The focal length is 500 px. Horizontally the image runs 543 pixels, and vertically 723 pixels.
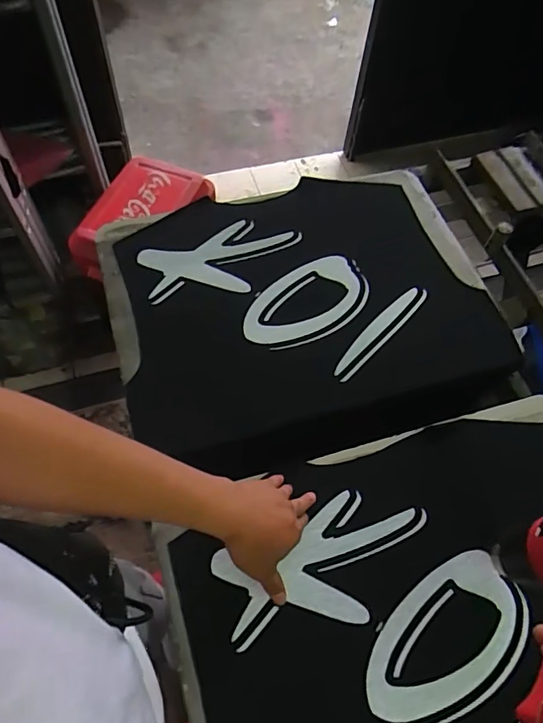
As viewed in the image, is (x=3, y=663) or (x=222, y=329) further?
(x=222, y=329)

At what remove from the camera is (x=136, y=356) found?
683mm

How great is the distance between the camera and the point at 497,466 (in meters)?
0.616

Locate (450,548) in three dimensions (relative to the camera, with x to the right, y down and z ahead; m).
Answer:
(0.207, 0.218, 0.579)

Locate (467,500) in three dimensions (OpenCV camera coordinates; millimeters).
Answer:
(236, 168, 603)

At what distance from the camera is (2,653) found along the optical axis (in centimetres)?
24.2

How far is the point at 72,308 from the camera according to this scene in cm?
164.2

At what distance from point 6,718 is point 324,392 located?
49.9 centimetres

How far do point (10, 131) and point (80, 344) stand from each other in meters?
0.698

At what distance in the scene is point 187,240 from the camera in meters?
0.771

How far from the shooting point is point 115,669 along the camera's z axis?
0.330 metres

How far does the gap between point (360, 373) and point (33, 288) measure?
117.6 cm

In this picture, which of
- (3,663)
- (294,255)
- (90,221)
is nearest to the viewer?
(3,663)

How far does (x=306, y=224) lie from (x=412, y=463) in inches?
15.93

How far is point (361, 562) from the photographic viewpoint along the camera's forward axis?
22.48 inches

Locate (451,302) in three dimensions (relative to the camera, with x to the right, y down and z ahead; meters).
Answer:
(0.269, -0.089, 0.746)

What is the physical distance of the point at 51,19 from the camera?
1.211m

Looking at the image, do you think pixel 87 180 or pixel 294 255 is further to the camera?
pixel 87 180

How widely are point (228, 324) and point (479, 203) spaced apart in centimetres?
53.0

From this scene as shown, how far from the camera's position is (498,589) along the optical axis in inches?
21.94

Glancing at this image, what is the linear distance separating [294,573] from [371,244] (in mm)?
502

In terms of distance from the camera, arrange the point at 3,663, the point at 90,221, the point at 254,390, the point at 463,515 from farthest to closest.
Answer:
the point at 90,221
the point at 254,390
the point at 463,515
the point at 3,663

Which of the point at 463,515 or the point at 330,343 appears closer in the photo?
the point at 463,515
